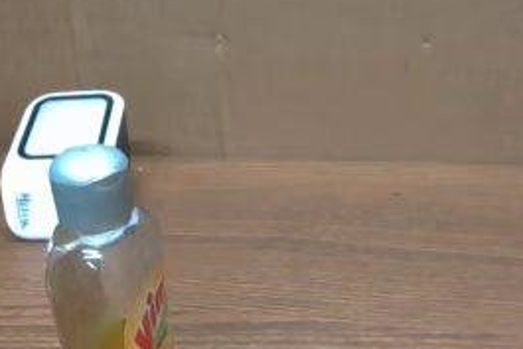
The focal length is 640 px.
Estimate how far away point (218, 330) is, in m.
0.404
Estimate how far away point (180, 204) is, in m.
0.566
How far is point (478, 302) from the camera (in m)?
0.412
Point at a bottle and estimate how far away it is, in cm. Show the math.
Position in the image: (103, 265)
Opposite edges: (58, 332), (167, 315)
Size in the image = √((167 - 58)² + (332 - 315)²) = 110 px
True size ≈ 4.5 cm
Depth = focal length · true size / size in the image = 640 · 4.5 / 110 = 26.2 cm
